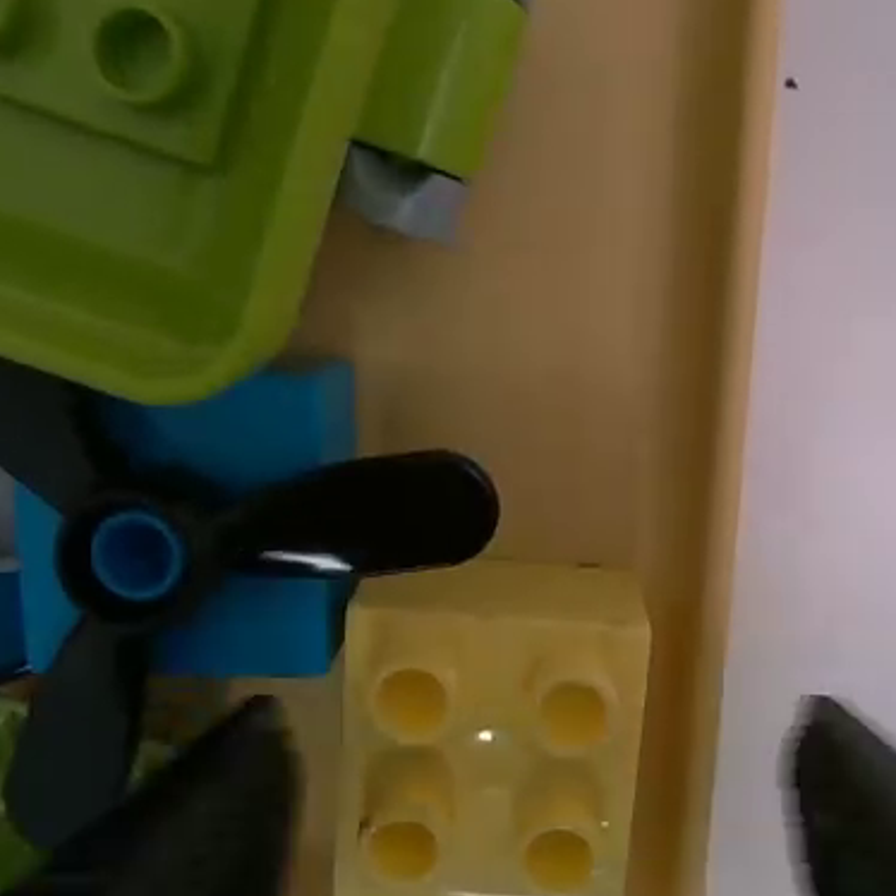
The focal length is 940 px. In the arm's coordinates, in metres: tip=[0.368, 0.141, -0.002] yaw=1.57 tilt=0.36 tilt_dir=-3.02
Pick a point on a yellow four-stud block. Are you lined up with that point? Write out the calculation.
Yellow four-stud block: at (494, 758)
Spot straight below the gripper: (538, 739)
Offset right in the picture: about -0.004 m
Offset up in the picture: about -0.002 m
Picture right, in the arm's axes = (cos(yaw), sin(yaw)) = (cos(1.57), sin(1.57)) = (0.001, 1.000)
Picture up, in the arm's axes = (-sin(yaw), cos(yaw)) = (-1.000, 0.001)
Move = offset right * picture right + offset up * picture up = -0.004 * (0.001, 1.000) + (-0.002) * (-1.000, 0.001) = (0.002, -0.004) m
Goal = tip + move = (0.368, 0.141) + (0.002, -0.004) = (0.370, 0.137) m
Distance to move = sqrt(0.002^2 + (-0.004)^2) = 0.004 m
Lined up (within 0.02 m)? 0.004 < 0.02, so yes
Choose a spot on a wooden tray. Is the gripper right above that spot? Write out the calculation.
Wooden tray: at (753, 185)
Spot straight below the gripper: (538, 739)
Offset right in the picture: about 0.025 m
Offset up in the picture: about 0.059 m
Picture right, in the arm's axes = (cos(yaw), sin(yaw)) = (cos(1.57), sin(1.57)) = (0.001, 1.000)
Picture up, in the arm's axes = (-sin(yaw), cos(yaw)) = (-1.000, 0.001)
Move = offset right * picture right + offset up * picture up = 0.025 * (0.001, 1.000) + 0.059 * (-1.000, 0.001) = (-0.059, 0.025) m
Goal = tip + move = (0.368, 0.141) + (-0.059, 0.025) = (0.309, 0.166) m
Distance to move = sqrt((-0.059)^2 + 0.025^2) = 0.064 m
Lined up (within 0.02 m)? 0.064 >= 0.02, so no
